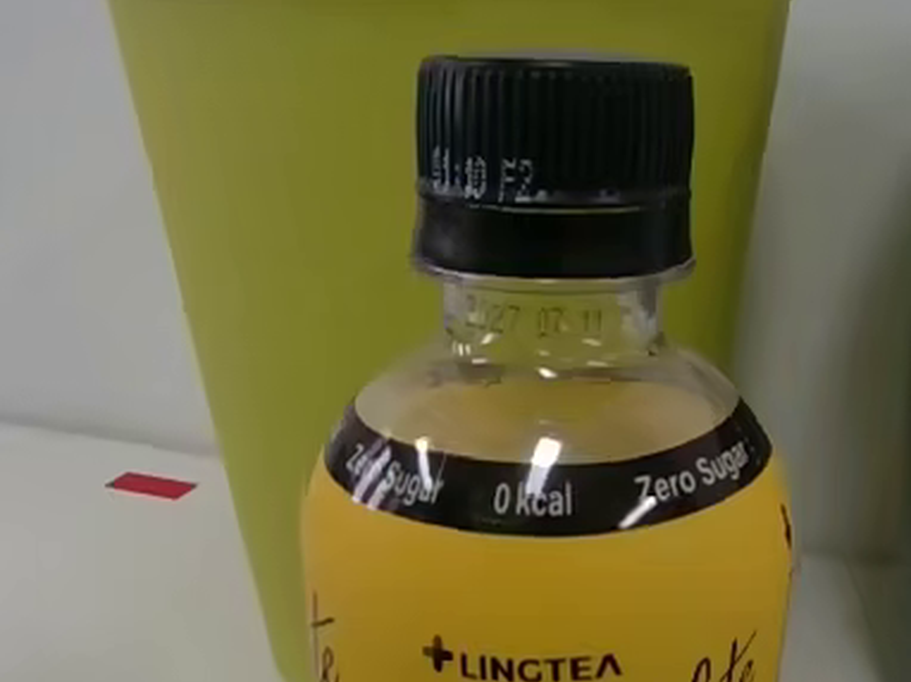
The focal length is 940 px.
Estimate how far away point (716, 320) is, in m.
0.278
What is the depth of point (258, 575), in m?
0.312
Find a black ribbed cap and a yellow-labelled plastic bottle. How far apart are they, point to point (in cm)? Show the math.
Black ribbed cap: pixel (499, 163), depth ~ 9.2 cm
Yellow-labelled plastic bottle: pixel (549, 597), depth ~ 9.4 cm
Difference in the image plane ~ 4.3 cm
Depth difference = 9.4 - 9.2 = 0.2 cm
Straight-line distance = sqrt(difference in the image plane**2 + depth difference**2) = sqrt(4.3**2 + 0.2**2) = 4.3 cm
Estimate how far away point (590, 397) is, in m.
0.101
